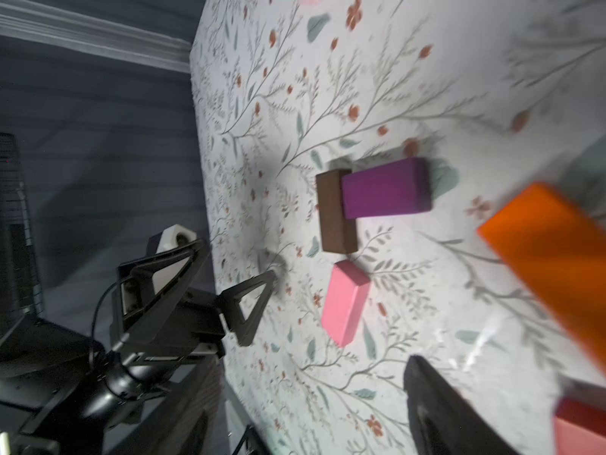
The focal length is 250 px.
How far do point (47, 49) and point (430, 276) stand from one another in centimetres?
77.0

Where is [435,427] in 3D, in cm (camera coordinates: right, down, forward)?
(3.9, 5.5, 7.4)

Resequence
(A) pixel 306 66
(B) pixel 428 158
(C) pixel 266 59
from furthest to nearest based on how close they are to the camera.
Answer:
(C) pixel 266 59 → (A) pixel 306 66 → (B) pixel 428 158

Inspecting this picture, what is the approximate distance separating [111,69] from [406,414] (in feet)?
2.513

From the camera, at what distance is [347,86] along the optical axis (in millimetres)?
188

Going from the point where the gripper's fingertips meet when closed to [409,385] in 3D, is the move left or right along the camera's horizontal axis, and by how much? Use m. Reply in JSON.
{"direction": "right", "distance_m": 0.033}

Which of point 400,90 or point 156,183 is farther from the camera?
point 156,183

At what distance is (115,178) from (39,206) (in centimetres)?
12.8

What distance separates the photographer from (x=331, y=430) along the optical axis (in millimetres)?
256

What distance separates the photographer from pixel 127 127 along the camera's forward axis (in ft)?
1.898

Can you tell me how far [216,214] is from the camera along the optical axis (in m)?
0.533

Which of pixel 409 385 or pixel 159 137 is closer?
pixel 409 385

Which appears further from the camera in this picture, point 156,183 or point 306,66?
point 156,183

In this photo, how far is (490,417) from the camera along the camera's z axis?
128mm

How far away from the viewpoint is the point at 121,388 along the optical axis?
219mm

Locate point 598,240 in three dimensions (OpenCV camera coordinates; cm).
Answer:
(10.0, 0.4, 8.1)

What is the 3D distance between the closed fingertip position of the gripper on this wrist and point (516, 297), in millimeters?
96

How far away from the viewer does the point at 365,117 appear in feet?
0.581

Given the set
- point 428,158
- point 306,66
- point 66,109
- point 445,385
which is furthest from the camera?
point 66,109

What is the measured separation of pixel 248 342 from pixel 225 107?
13.37 inches

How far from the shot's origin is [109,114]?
0.563 metres

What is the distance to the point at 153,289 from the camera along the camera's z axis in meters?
0.199

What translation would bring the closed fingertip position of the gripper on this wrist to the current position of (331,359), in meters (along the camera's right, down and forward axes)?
(0.022, 0.069, 0.149)

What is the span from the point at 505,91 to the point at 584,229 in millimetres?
62

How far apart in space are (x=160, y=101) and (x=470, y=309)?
714 mm

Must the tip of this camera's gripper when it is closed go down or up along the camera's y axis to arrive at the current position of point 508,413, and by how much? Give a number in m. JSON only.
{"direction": "down", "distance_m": 0.036}

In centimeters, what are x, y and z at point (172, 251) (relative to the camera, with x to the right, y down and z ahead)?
(-10.4, 1.8, 21.2)
